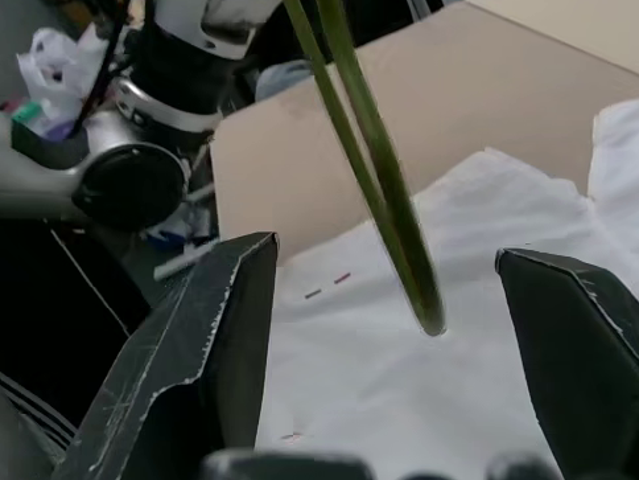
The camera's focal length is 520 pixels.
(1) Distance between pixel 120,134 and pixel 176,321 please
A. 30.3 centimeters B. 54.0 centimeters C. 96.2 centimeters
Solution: A
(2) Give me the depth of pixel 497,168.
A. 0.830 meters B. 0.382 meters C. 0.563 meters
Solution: B
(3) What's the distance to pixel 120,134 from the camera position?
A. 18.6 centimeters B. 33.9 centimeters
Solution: B
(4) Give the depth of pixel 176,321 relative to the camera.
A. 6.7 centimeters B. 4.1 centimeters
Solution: A
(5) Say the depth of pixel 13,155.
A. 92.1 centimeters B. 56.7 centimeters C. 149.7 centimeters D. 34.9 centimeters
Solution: D
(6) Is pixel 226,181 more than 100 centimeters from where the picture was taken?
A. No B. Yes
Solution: A
